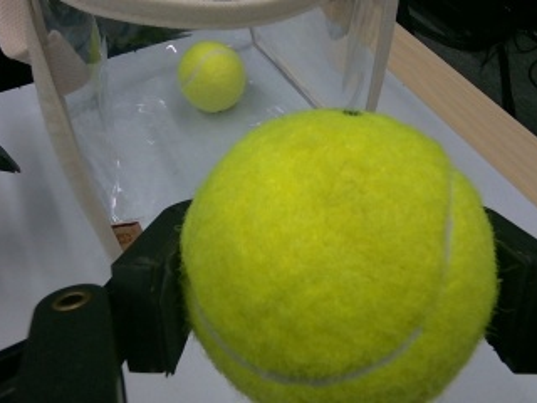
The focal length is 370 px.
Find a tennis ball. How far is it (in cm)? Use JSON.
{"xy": [210, 71], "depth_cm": 33.4}
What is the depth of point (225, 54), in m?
0.341
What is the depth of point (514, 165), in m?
0.383
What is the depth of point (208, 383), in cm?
25.0
